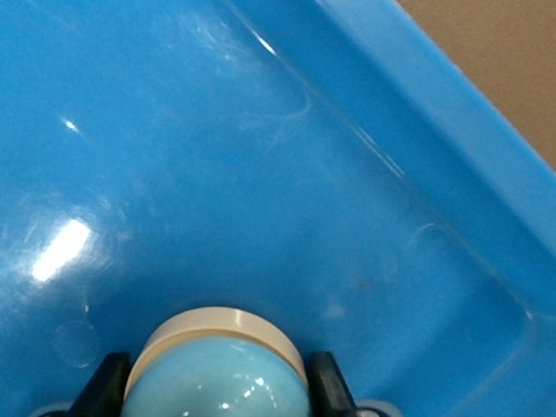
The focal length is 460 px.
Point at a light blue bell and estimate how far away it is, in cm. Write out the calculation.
Position in the image: (217, 398)
Edge pixels: (124, 396), (310, 396)
Apparent size = 310 − 124 = 186 px
Physical size ≈ 5.1 cm
Depth = focal length × physical size ÷ apparent size = 460 × 5.1 ÷ 186 = 12.6 cm
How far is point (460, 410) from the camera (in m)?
0.156
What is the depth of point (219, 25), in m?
0.140
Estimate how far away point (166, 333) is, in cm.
13.9
